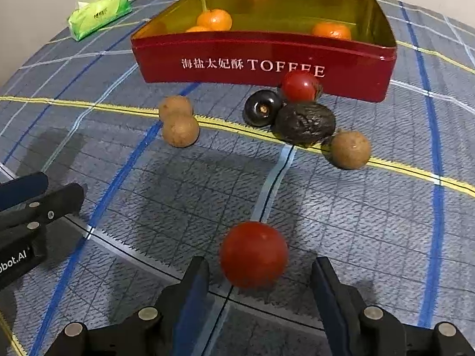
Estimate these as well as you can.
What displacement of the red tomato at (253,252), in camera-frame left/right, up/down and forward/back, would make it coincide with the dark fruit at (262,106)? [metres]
right by 0.005, up by 0.084, forward by 0.060

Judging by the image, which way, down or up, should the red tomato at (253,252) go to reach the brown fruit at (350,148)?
up

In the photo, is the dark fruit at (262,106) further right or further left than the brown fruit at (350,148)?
left

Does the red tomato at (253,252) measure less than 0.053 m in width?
yes

